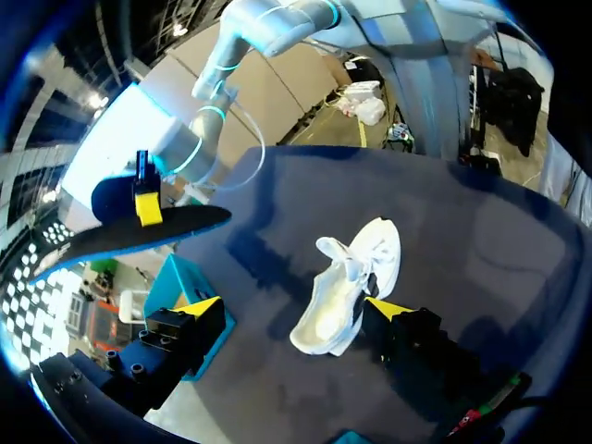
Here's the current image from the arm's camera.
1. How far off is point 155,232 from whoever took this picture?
13.0 cm
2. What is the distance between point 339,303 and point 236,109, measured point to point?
225.0 cm
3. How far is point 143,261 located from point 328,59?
383.2 cm
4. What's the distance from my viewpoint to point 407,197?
40.0 cm
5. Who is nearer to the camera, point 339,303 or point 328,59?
point 339,303
